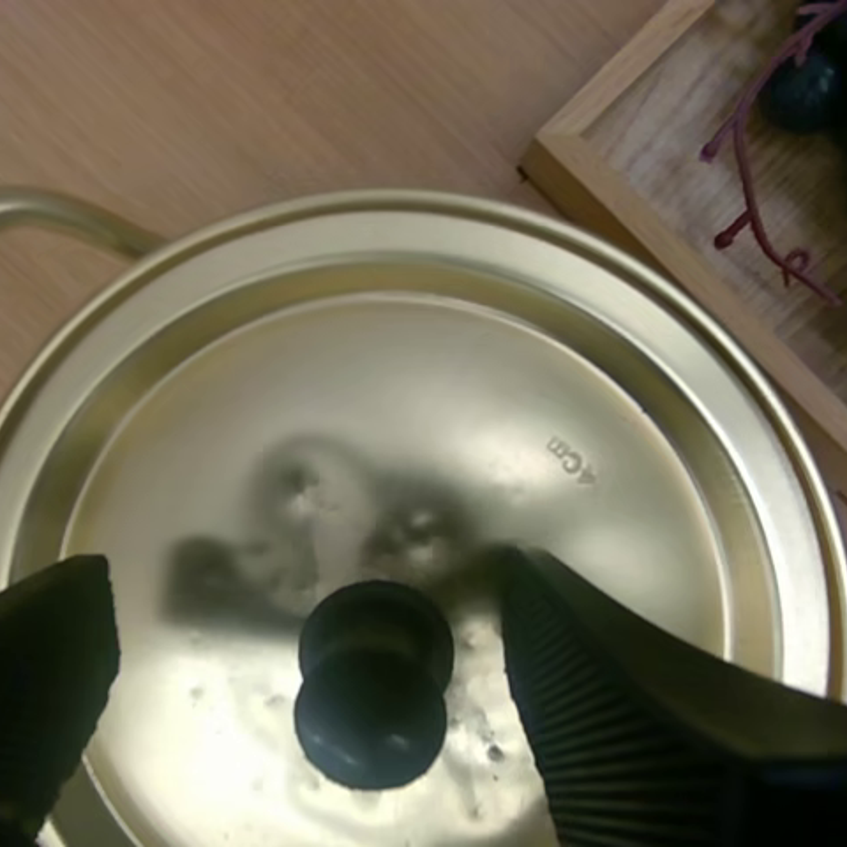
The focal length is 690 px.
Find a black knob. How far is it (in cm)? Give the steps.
Location: (378, 644)
Endpoints: (367, 789), (380, 582)
Apparent size = sqrt((380 - 367)**2 + (789 - 582)**2) = 207 px
True size ~ 3.5 cm
Depth = focal length * true size / apparent size = 690 * 3.5 / 207 = 11.7 cm
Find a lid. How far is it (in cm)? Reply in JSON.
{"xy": [330, 392], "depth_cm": 13.1}
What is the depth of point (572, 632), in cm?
8.8
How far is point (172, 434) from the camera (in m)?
0.13
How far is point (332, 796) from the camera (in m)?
0.13
